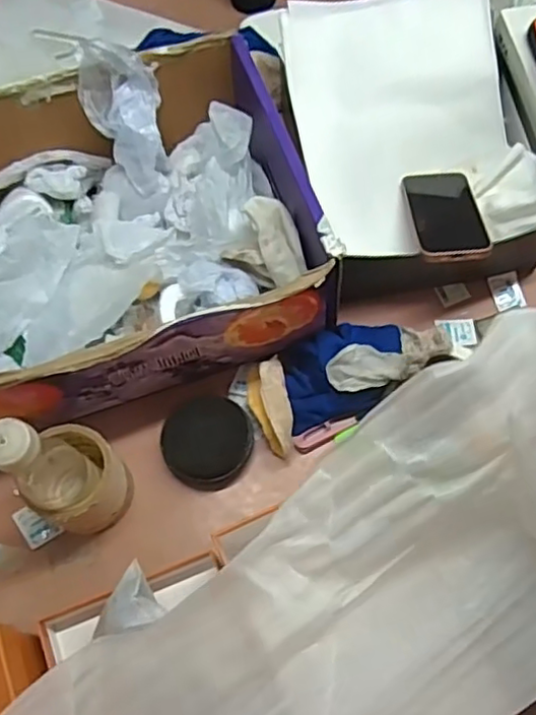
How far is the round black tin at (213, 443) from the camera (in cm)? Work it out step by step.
Endpoints: (207, 395), (207, 491)
Physical size ~ 10.1 cm
Size in the image = 491 - 395 = 96 px
Focal length ~ 650 px
Depth = focal length * physical size / size in the image = 650 * 10.1 / 96 = 68.4 cm
